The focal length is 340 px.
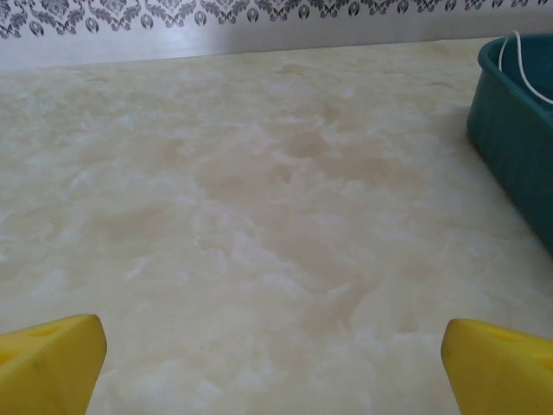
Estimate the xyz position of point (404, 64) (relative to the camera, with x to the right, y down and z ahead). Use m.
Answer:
(0.153, -0.167, 0.385)

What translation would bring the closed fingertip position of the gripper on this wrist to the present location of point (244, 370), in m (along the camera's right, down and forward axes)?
(-0.013, 0.041, 0.065)

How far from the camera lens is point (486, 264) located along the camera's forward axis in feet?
0.645

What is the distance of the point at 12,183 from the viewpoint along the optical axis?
0.256m

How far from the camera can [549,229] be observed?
7.62 inches

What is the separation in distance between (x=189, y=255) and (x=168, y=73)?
0.858ft

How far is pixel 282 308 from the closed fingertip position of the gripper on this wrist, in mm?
89

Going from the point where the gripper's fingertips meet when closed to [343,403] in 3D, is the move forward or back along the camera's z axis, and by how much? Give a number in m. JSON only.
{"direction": "forward", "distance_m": 0.055}

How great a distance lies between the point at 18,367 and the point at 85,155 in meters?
0.250

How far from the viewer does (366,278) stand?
0.192m

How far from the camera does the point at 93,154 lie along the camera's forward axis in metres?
0.279

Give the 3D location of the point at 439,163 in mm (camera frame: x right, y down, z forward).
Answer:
(130, -36, 261)

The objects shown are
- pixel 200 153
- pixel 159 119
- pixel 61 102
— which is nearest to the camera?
pixel 200 153

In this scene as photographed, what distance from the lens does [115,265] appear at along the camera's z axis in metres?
0.202

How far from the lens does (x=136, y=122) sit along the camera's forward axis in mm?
311

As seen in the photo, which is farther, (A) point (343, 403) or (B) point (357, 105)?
(B) point (357, 105)

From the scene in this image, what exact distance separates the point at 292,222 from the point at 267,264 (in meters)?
0.036

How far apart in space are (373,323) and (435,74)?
0.309 meters

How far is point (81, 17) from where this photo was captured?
14.48 inches

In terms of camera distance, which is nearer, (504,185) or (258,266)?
(258,266)

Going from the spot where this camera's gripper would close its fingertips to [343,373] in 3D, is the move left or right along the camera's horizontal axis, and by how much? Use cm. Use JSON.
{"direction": "right", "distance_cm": 3.3}

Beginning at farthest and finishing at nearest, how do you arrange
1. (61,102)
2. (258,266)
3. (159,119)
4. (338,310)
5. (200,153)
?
(61,102), (159,119), (200,153), (258,266), (338,310)

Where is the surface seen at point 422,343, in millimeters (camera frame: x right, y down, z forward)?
(74, 66, 166)

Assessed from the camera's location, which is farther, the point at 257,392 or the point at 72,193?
the point at 72,193

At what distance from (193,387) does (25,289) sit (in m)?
0.117

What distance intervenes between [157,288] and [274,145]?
14.9 cm

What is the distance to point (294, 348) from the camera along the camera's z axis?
0.165m
